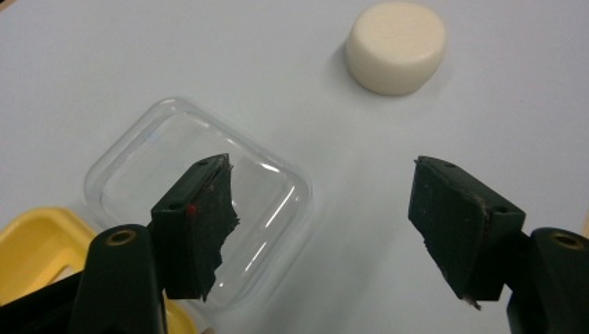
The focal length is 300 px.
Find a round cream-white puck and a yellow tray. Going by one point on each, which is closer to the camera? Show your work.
Round cream-white puck: at (396, 46), depth ≈ 19.6 cm
Yellow tray: at (35, 247), depth ≈ 17.2 cm
Depths: 17.2 < 19.6
Closer: yellow tray
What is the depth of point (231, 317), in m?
0.169
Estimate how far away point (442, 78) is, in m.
0.224
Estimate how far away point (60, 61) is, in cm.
26.1
